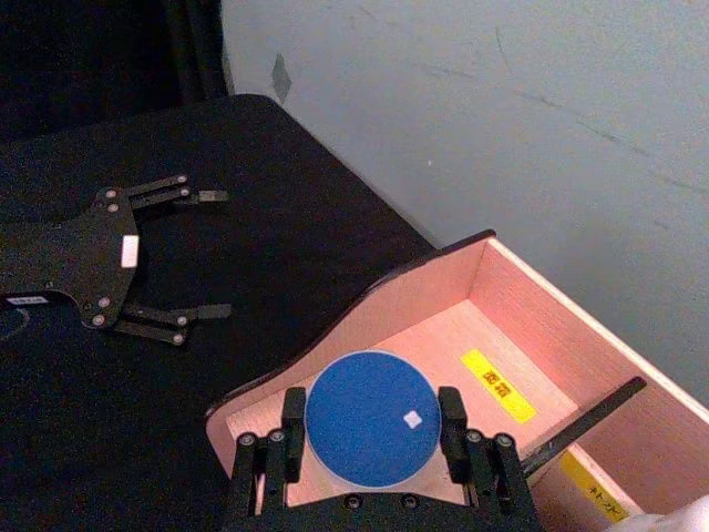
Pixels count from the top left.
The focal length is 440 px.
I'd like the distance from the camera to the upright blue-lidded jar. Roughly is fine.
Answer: 153 millimetres
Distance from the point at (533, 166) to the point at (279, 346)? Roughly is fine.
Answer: 246 millimetres
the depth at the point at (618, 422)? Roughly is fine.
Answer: 221 millimetres
